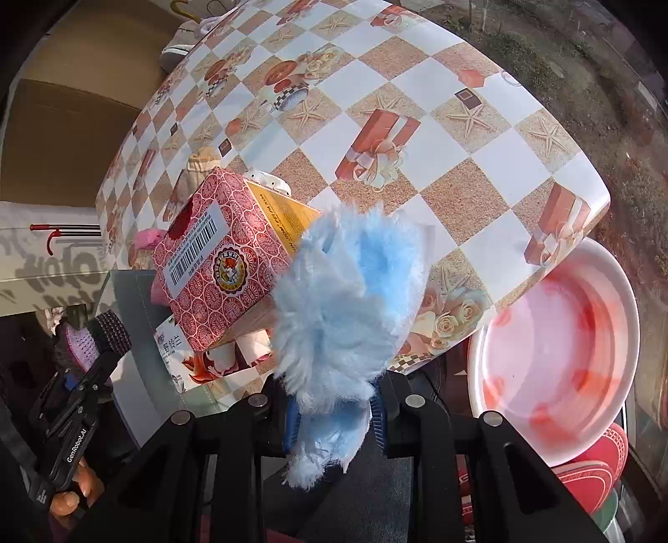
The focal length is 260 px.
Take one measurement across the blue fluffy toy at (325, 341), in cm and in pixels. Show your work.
True span: about 4.2 cm
Opposite edges: (275, 321), (387, 367)
Span in the image = sqrt((387 - 275)^2 + (367 - 321)^2) = 121 px
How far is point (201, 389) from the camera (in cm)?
31.2
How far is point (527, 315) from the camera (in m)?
0.373
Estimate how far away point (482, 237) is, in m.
0.203
